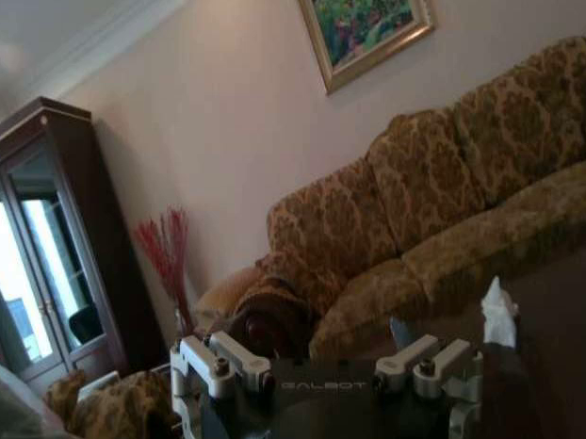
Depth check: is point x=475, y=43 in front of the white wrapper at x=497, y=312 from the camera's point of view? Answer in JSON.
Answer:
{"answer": false}
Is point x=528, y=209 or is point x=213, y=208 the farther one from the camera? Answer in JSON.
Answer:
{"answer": "point x=213, y=208"}
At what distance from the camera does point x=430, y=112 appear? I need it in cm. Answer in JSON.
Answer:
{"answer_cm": 186}
